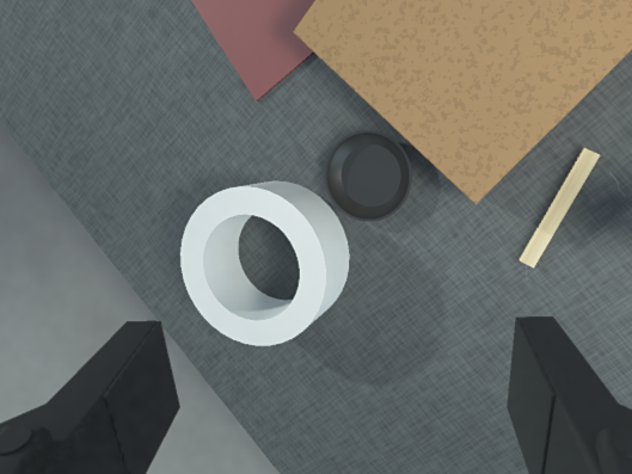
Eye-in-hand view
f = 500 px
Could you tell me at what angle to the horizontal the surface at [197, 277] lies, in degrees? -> 1°.
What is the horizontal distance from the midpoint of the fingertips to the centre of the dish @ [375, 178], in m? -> 0.071 metres.
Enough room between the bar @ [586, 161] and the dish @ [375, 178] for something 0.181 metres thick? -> Nope.
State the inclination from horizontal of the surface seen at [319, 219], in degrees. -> 90°.
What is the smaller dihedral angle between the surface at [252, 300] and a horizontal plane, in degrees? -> 90°.
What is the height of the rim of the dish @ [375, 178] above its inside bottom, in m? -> 0.009 metres.
